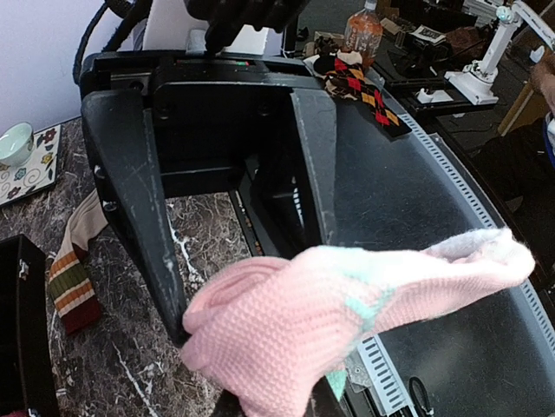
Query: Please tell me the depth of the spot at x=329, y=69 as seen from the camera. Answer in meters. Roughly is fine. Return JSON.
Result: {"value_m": 0.70}
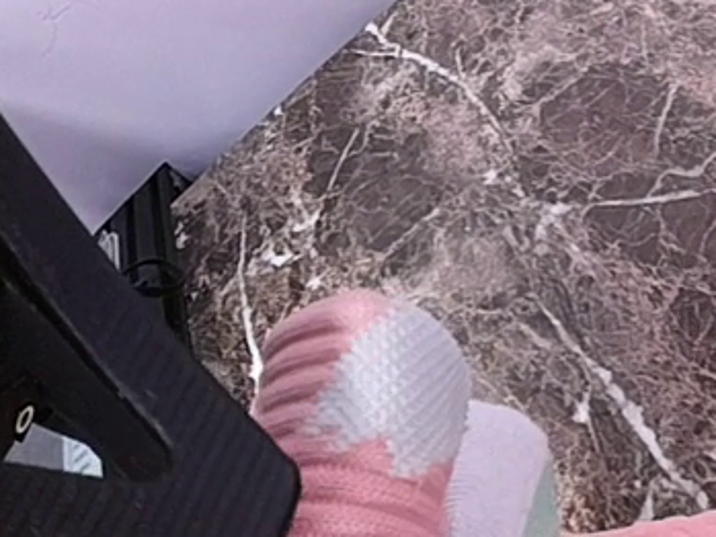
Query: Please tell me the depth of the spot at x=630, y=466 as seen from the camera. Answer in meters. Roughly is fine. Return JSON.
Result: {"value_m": 0.22}
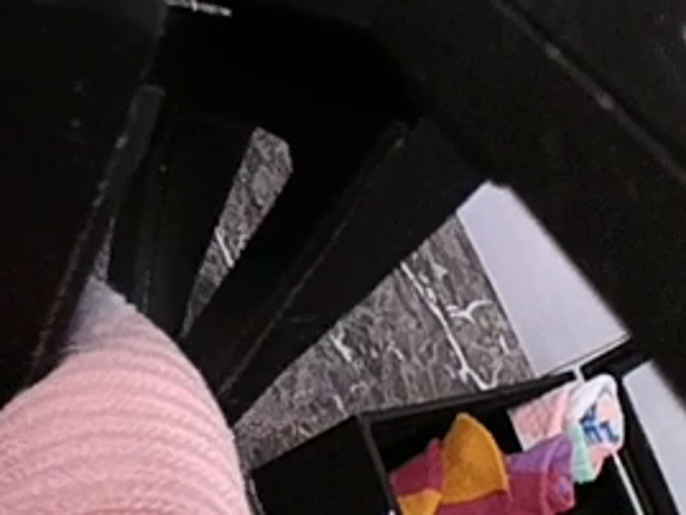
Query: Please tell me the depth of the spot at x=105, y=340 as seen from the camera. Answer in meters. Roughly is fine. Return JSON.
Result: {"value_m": 0.09}
